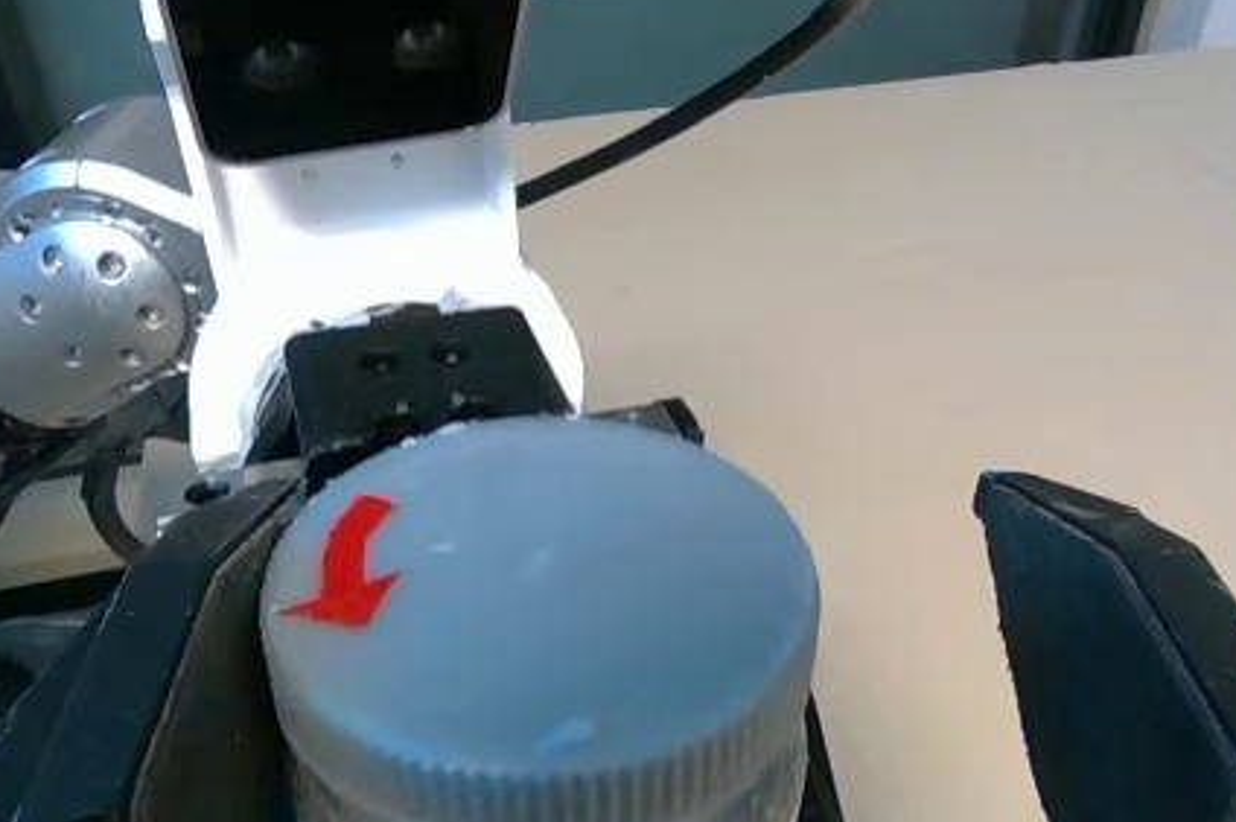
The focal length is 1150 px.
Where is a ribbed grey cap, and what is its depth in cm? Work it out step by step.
Position in the image: (581, 581)
Edge pixels: (263, 633), (814, 633)
Apparent span = 814 − 263 = 551 px
True span ≈ 4.7 cm
Depth = focal length × true span ÷ apparent span = 1150 × 4.7 ÷ 551 = 9.8 cm
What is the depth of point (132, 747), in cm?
8.2
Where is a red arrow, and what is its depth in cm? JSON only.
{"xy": [348, 601], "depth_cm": 10.1}
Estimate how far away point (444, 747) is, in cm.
8.8
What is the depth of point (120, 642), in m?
0.09
